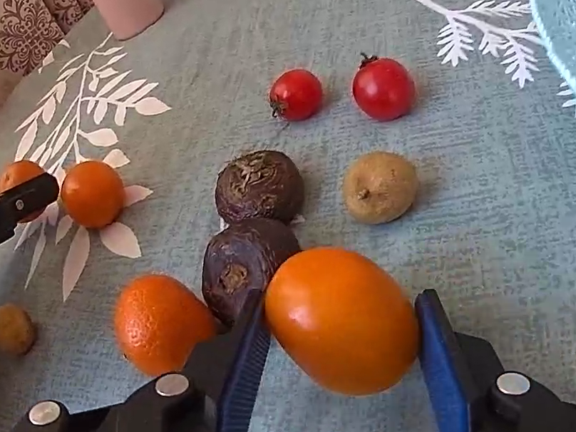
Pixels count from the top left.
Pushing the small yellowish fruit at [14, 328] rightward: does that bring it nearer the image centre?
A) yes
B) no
A

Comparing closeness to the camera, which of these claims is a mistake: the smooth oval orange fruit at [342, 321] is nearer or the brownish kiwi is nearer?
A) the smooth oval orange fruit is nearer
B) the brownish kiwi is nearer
B

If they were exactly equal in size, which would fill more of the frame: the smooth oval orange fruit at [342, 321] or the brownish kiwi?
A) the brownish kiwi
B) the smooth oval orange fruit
B

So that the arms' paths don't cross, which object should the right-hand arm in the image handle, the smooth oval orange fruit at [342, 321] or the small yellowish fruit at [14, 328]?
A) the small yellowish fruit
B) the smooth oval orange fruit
B

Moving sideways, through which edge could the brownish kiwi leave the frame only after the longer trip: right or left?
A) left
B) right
A

